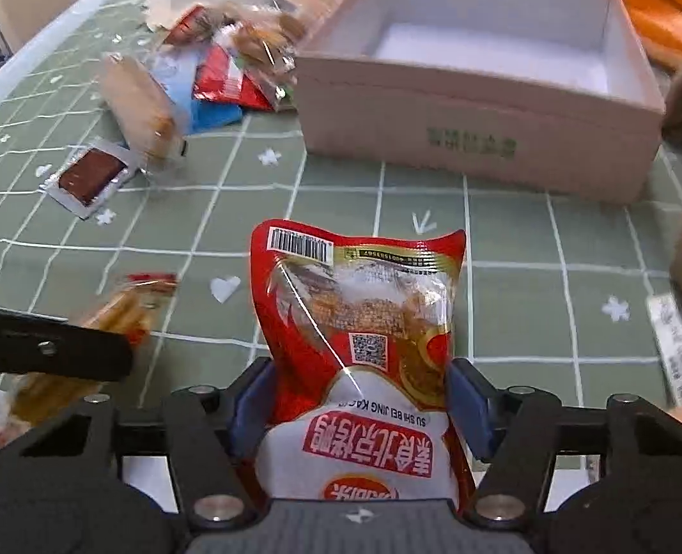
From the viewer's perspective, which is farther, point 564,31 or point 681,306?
point 564,31

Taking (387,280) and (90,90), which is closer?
(387,280)

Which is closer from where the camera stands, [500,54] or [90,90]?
[500,54]

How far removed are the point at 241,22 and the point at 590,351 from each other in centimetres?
32.4

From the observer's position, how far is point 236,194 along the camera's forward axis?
27.1cm

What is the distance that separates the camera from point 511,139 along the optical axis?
9.05 inches

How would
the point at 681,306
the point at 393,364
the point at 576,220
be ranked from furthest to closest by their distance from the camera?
the point at 576,220, the point at 681,306, the point at 393,364

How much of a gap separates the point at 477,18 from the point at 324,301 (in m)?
0.323

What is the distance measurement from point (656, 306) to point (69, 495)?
9.38 inches

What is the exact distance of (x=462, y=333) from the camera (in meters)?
0.204

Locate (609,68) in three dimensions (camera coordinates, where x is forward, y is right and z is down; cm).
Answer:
(30.2, 20.8, -16.1)

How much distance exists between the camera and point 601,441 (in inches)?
3.11

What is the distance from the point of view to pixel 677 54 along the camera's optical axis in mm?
289

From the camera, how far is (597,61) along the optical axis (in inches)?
12.74

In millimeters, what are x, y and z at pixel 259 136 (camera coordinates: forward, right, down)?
(301, -54, -92)

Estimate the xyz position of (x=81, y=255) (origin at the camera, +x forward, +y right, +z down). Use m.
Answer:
(0.258, -0.157, -0.012)

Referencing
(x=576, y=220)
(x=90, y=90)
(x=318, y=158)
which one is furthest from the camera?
(x=90, y=90)

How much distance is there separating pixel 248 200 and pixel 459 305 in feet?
0.435

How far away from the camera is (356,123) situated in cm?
25.6

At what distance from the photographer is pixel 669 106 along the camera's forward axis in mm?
255

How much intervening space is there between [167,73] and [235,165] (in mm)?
137

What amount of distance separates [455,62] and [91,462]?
35.4cm

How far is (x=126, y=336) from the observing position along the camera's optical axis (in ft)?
0.565
